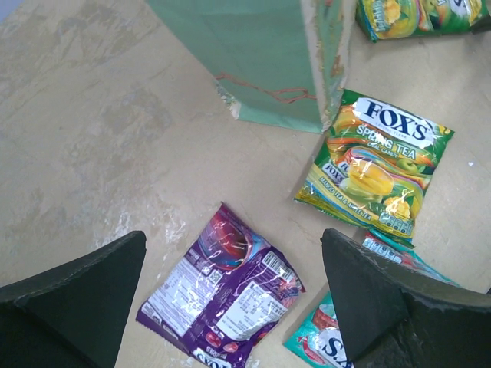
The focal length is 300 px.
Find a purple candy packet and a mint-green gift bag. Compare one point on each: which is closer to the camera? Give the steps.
Purple candy packet: at (232, 285), depth: about 31.4 cm
Mint-green gift bag: at (275, 55), depth: about 19.6 cm
Depths: 19.6 < 31.4
Answer: mint-green gift bag
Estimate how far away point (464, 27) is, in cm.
35.9
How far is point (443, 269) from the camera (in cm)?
33.3
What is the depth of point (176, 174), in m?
0.37
